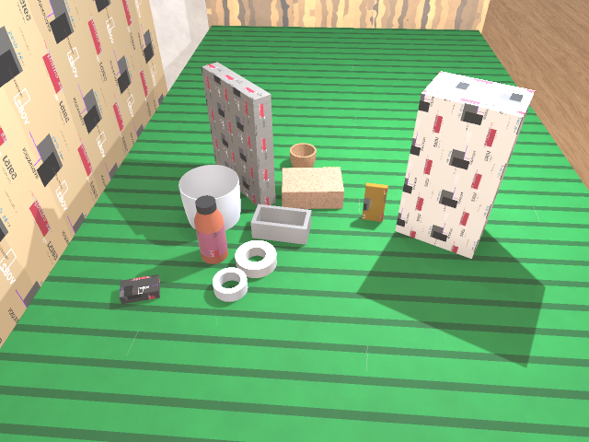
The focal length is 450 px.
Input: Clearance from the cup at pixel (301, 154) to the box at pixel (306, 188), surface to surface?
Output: 35 millimetres
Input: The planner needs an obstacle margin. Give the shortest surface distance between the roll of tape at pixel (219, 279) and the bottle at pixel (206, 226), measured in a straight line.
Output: 33 millimetres
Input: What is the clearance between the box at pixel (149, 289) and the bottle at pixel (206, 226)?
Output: 74 millimetres
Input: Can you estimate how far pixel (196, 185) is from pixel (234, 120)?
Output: 140 millimetres
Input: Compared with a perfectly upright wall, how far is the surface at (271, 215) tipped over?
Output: 1 degree
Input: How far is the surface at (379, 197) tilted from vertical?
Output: 0 degrees
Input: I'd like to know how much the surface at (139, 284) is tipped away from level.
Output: 0 degrees
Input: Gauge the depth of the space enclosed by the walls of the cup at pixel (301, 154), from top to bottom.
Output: 35 millimetres
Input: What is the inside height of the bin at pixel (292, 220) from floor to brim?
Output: 28 millimetres
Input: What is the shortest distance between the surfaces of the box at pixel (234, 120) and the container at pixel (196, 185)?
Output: 25 millimetres
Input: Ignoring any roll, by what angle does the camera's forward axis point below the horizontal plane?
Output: 41 degrees
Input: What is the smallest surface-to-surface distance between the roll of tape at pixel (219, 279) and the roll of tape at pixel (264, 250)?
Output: 6 millimetres
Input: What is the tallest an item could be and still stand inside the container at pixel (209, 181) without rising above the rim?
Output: 70 millimetres
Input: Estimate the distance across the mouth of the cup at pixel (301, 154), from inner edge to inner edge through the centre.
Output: 46 millimetres
